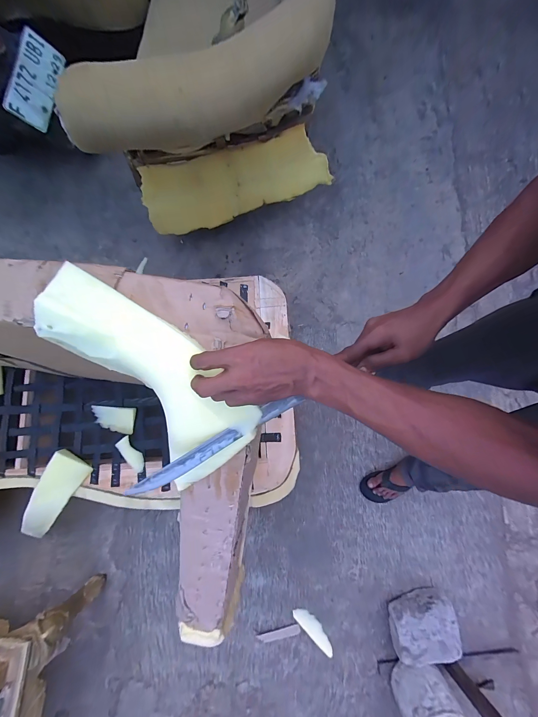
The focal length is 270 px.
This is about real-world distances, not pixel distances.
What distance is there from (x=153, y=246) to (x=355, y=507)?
1470 millimetres

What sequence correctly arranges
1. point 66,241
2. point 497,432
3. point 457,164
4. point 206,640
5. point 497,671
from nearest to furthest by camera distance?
point 497,432, point 206,640, point 497,671, point 66,241, point 457,164

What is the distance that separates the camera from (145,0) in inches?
46.79

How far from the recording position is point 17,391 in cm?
95.4

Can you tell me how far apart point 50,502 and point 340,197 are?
1.70 meters

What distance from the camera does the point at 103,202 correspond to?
1.23 m

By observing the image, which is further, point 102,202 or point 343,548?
point 102,202

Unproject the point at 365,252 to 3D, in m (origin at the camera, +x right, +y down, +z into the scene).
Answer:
(0.446, -0.487, 1.266)

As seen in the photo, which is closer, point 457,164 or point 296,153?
point 296,153

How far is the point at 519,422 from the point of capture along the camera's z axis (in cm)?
25.5

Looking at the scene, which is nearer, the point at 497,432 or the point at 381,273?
the point at 497,432

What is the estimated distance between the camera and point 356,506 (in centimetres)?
102.4

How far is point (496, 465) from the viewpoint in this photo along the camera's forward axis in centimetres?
23.8

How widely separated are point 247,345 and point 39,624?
1016 millimetres

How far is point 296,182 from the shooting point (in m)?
1.09

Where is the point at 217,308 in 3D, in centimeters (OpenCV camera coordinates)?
(-7.2, -7.0, 38.3)

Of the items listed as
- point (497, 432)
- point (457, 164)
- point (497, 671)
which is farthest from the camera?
point (457, 164)

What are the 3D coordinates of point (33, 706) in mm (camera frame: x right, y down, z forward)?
(-596, 881, 695)

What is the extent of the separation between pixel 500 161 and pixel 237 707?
2.51 meters

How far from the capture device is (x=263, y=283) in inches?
40.67

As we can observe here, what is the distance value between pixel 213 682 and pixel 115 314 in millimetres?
1272

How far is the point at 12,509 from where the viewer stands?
1.05m

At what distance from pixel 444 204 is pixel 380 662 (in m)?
1.86
